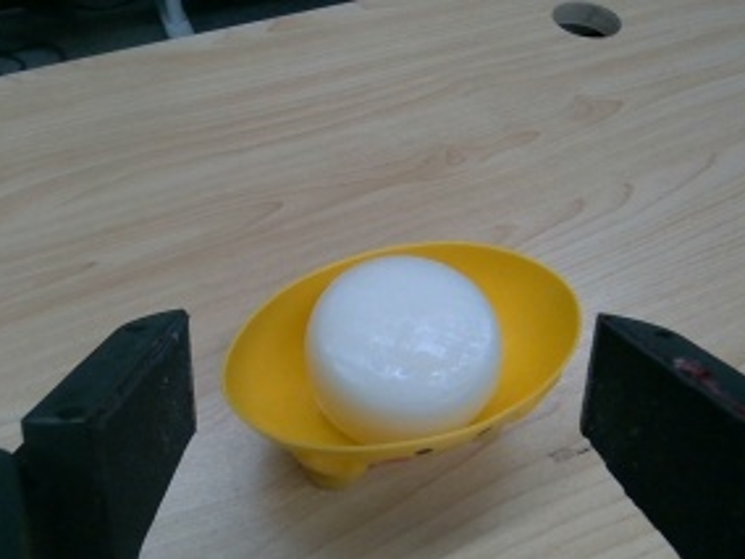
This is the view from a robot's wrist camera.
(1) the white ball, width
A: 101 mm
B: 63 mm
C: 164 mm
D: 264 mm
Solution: B
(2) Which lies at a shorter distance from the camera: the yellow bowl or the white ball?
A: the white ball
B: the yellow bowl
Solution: A
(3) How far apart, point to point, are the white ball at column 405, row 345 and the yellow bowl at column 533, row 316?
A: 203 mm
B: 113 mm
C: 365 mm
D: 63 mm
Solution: D
